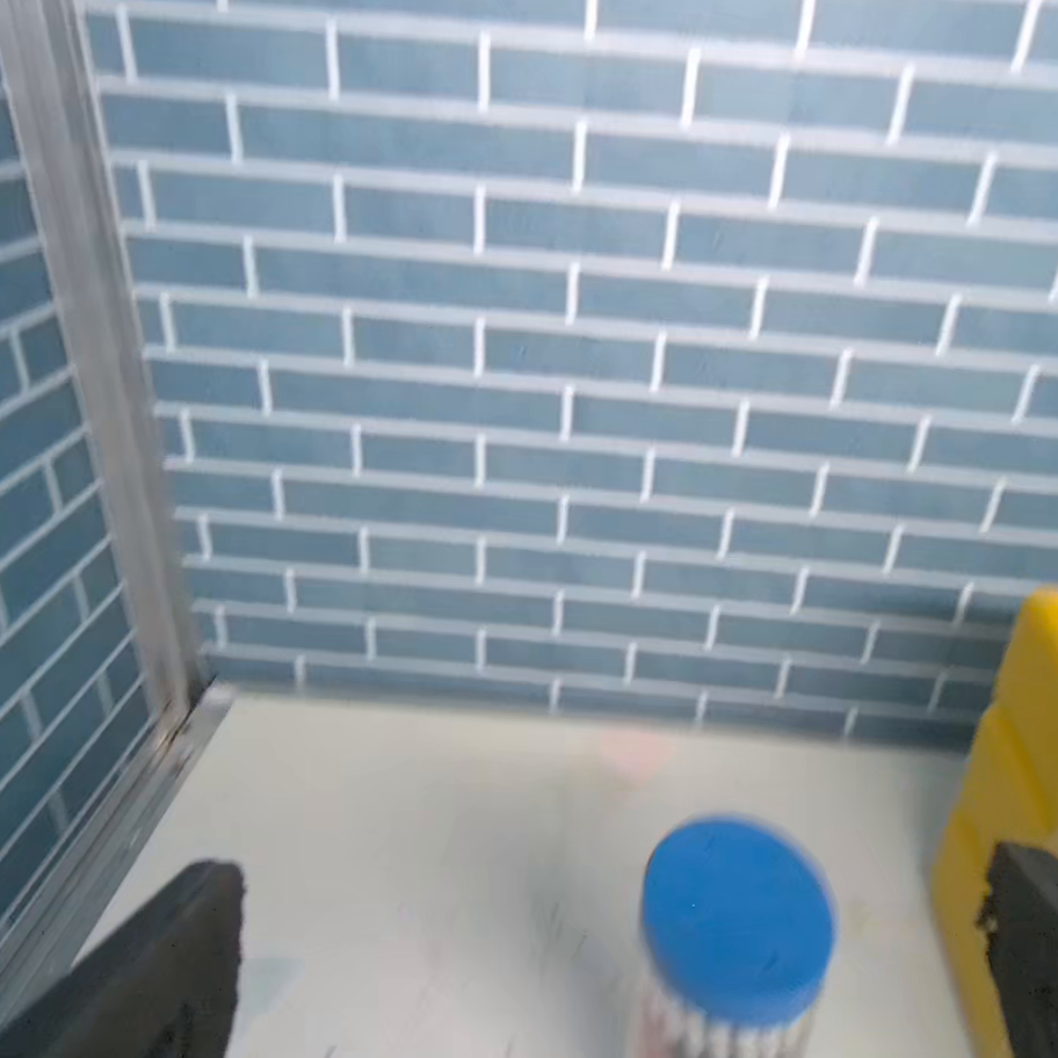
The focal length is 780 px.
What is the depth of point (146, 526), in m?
0.561
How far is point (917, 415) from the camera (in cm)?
53.9
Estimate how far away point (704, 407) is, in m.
0.536
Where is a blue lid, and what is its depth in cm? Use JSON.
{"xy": [736, 907], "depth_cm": 27.5}
